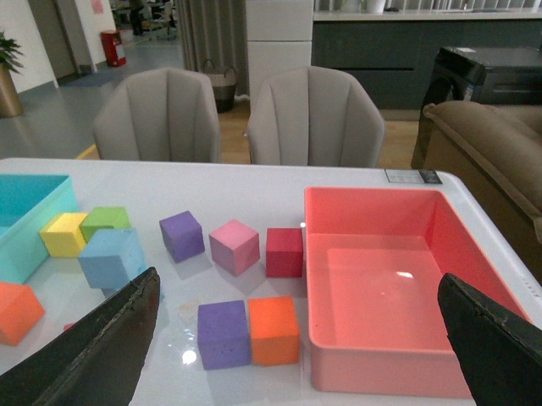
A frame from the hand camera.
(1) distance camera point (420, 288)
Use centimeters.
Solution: 54.2
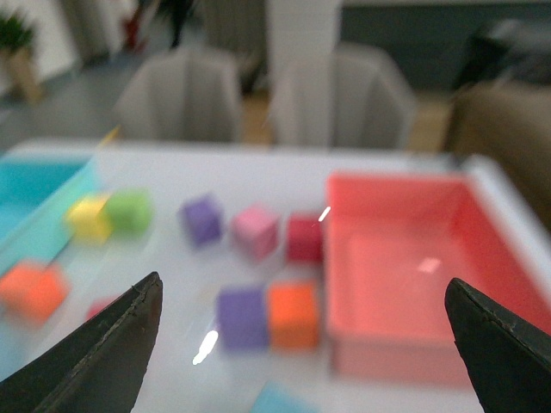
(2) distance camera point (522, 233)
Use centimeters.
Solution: 58.1
